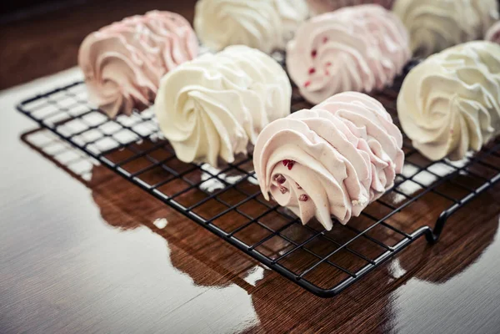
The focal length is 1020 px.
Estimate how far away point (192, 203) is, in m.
0.48
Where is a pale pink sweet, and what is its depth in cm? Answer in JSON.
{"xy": [330, 159], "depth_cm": 42.3}
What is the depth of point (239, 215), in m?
0.47
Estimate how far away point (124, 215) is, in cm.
47.6
